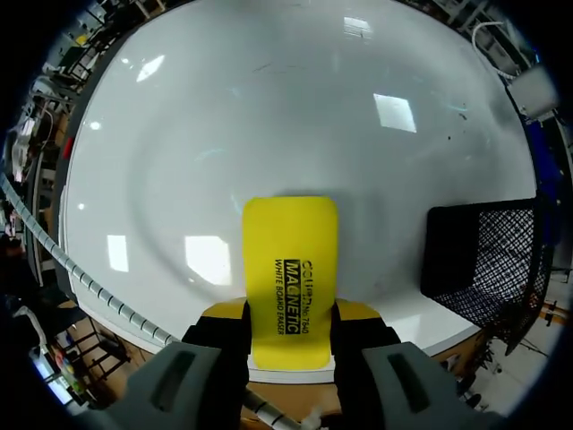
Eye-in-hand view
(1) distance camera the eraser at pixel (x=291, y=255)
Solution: I'd say 8.8 centimeters.
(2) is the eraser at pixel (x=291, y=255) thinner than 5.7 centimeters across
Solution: yes
